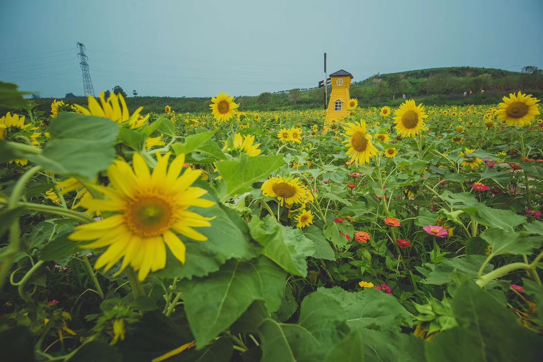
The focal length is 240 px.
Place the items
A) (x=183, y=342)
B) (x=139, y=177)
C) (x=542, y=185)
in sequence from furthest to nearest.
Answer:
(x=542, y=185), (x=183, y=342), (x=139, y=177)

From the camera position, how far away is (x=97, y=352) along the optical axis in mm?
392

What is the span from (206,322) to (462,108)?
1473 cm

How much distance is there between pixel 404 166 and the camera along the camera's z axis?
1588 millimetres

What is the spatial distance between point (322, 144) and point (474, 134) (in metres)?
2.88

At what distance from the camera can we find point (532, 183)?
1490mm

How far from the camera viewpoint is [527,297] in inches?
34.1

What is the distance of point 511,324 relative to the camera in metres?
0.34

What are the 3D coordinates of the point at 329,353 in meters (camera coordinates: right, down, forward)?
(0.08, 0.24, 0.34)

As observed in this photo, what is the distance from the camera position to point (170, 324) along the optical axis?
19.2 inches

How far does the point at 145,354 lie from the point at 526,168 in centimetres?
210

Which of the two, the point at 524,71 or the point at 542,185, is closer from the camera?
the point at 542,185

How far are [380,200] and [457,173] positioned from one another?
0.47 m

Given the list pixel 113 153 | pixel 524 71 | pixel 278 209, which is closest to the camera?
pixel 113 153

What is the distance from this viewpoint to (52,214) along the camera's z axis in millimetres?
1472

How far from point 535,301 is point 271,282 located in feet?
1.69

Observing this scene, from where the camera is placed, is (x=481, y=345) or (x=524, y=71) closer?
(x=481, y=345)

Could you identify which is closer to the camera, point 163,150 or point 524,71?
point 163,150

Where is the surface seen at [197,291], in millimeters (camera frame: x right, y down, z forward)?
(-124, 187, 410)

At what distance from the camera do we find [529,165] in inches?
59.1

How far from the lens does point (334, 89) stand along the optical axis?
10.2 m

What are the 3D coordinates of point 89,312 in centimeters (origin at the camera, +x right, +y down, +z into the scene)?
(-78, 56, 104)

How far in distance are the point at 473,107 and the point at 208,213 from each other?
47.0ft
